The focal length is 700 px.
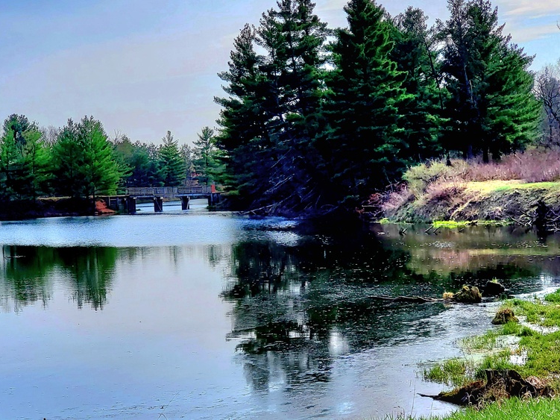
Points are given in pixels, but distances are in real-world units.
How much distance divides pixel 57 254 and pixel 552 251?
74.7 ft

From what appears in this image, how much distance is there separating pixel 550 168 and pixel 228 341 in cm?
2910

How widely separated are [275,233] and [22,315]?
948 inches

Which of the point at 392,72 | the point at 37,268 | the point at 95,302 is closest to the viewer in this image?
the point at 95,302

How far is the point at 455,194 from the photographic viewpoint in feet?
138

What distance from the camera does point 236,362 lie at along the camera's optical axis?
13093 mm

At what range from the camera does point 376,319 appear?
1596 centimetres

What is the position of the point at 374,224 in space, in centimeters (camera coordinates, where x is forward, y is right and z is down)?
(4486, 601, 95)

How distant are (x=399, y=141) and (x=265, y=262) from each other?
990 inches

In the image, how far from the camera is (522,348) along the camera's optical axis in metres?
12.3

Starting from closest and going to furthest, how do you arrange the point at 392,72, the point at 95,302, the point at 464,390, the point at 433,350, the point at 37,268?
the point at 464,390, the point at 433,350, the point at 95,302, the point at 37,268, the point at 392,72

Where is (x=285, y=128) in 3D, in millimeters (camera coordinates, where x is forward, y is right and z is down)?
(64159, 471, -7402)

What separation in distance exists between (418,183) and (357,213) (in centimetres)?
807

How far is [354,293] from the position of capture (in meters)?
19.6

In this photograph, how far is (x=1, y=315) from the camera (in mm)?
18873

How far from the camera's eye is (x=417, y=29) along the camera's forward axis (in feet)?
188

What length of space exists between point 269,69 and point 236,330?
1919 inches

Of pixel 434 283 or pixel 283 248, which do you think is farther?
pixel 283 248

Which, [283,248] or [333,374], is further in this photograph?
[283,248]

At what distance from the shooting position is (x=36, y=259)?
108 feet

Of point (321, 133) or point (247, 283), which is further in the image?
point (321, 133)

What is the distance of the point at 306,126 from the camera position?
58.2m

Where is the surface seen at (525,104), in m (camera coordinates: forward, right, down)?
(54.63, 18.85, -8.14)
